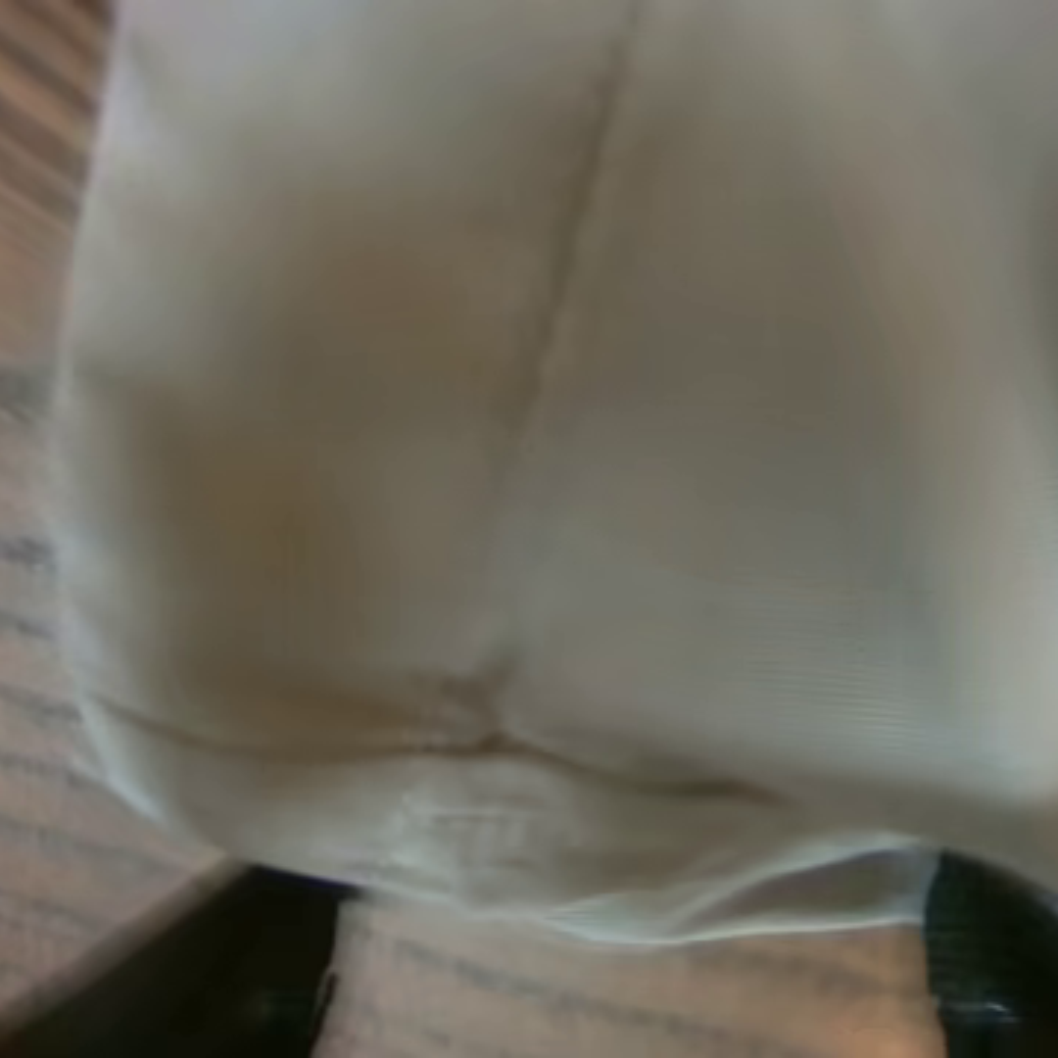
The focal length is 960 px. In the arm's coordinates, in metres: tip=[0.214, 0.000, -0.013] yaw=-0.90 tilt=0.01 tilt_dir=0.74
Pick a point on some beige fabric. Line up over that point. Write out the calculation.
Beige fabric: at (818, 424)
Spot straight below the gripper: (632, 870)
Error right in the picture ≈ 0.014 m
Error up in the picture ≈ 0.047 m
Picture right, in the arm's axes = (cos(yaw), sin(yaw)) = (cos(-0.90), sin(-0.90)) = (0.622, -0.783)
Picture up, in the arm's axes = (-sin(yaw), cos(yaw)) = (0.783, 0.622)
Move = error right · picture right + error up · picture up = 0.014 · (0.622, -0.783) + 0.047 · (0.783, 0.622) = (0.046, 0.018) m
Goal = tip + move = (0.214, 0.000) + (0.046, 0.018) = (0.260, 0.018) m
Length of the move = √(0.046² + 0.018²) = 0.049 m
Lined up to begin with (within 0.02 m)? 0.049 ≥ 0.02, so no
